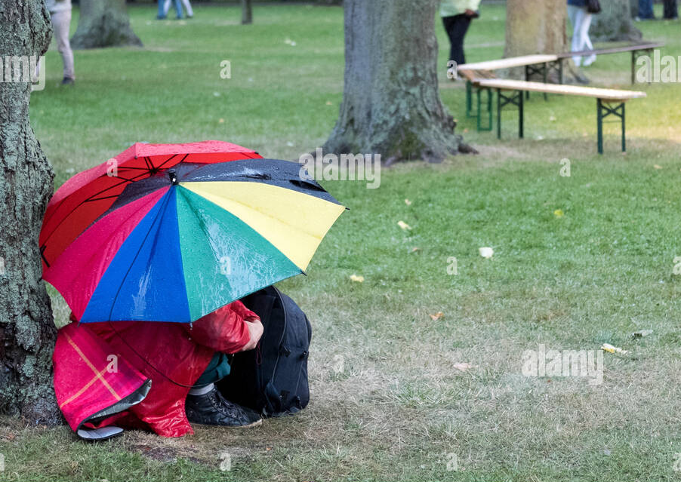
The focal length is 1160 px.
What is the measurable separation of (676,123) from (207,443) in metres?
8.84

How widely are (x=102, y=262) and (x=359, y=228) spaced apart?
3939mm

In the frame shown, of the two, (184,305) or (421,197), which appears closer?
(184,305)

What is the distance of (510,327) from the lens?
5.84 metres

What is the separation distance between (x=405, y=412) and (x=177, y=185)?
1381 mm

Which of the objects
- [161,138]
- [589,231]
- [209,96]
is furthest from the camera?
[209,96]

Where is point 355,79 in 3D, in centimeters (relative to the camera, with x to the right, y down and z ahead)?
(13, -141, 1009)

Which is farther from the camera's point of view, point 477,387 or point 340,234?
point 340,234

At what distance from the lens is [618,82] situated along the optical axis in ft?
51.1

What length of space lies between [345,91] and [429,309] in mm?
4489

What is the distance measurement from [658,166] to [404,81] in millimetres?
2253

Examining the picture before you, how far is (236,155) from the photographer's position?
4772mm

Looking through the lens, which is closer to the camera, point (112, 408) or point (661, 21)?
point (112, 408)

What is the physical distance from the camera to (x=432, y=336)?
5.76m

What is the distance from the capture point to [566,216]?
26.6 feet

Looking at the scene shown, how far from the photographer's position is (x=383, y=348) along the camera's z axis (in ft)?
18.4

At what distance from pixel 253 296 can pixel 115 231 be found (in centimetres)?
67

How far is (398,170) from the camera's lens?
974 centimetres

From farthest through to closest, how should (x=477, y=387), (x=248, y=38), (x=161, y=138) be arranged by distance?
(x=248, y=38)
(x=161, y=138)
(x=477, y=387)

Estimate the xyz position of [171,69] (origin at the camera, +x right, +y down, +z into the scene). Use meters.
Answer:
(-2.64, -2.68, 18.16)

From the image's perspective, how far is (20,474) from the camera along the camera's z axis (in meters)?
4.04

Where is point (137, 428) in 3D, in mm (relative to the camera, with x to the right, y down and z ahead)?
(-770, 714, 4446)

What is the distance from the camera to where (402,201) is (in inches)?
339
